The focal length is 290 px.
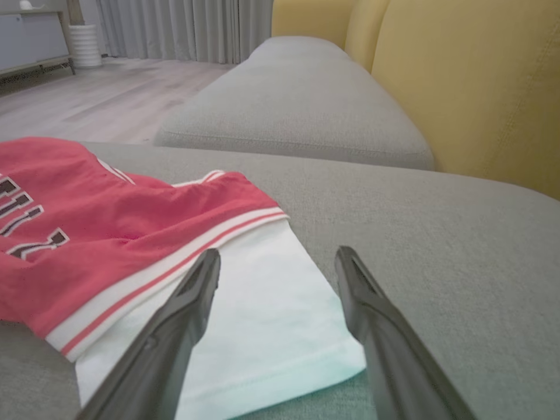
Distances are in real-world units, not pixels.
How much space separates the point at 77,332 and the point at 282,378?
100mm

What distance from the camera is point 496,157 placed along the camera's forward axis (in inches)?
18.83

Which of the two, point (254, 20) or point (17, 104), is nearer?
point (17, 104)

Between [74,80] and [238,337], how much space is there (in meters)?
2.980

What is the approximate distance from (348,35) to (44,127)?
205.8 centimetres

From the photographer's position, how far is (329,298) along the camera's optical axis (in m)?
0.169

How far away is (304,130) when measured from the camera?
54.1cm

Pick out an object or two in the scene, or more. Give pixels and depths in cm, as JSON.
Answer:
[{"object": "mustard-yellow padded backrest", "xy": [513, 99], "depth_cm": 44.2}]

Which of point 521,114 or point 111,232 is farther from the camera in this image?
point 521,114

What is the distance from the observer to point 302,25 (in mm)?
2463

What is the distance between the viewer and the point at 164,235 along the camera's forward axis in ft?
0.606

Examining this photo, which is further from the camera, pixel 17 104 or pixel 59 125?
pixel 17 104

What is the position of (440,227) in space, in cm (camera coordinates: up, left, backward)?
(-1.5, -13.8, -24.9)

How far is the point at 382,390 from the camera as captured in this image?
6.3cm

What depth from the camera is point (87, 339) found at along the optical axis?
130 mm

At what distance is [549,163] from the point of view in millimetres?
449

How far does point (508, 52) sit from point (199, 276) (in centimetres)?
57.6

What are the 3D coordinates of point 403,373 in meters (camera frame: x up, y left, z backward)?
(-0.035, -0.027, -0.060)
